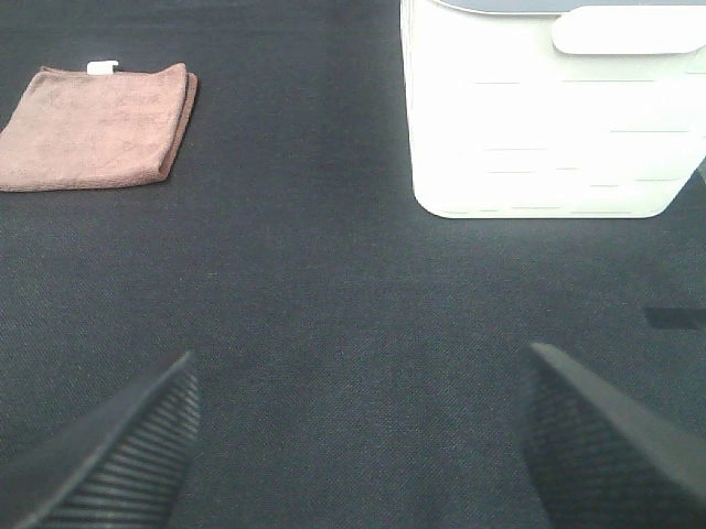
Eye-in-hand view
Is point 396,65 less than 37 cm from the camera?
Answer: Nope
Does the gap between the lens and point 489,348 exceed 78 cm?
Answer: Nope
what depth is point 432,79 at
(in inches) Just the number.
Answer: 14.3
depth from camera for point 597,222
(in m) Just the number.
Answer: 0.466
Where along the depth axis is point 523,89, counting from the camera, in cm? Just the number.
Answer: 35.0
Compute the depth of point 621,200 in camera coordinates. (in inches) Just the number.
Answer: 17.2
